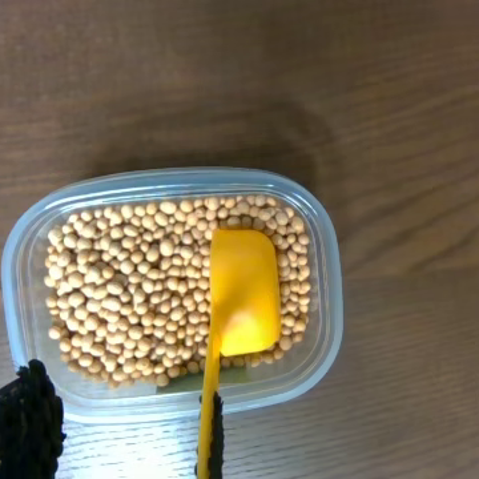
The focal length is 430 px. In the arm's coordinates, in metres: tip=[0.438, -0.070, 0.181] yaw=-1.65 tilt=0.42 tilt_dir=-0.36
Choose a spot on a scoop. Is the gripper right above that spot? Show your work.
Scoop: pixel (242, 260)
Where the gripper would land: (229, 303)
Error right in the image ≈ 0.006 m
Error up in the image ≈ 0.021 m
Image right, in the arm's axes = (cos(yaw), sin(yaw)) = (cos(-1.65), sin(-1.65)) = (-0.079, -0.997)
Image up, in the arm's axes = (-sin(yaw), cos(yaw)) = (0.997, -0.079)
Move = error right × image right + error up × image up = 0.006 × (-0.079, -0.997) + 0.021 × (0.997, -0.079) = (0.020, -0.008) m
Goal = tip + move = (0.438, -0.070) + (0.020, -0.008) = (0.458, -0.078) m
Distance to move = √(0.020² + (-0.008)²) = 0.022 m
Lined up (within 0.02 m)? 0.022 ≥ 0.02, so no
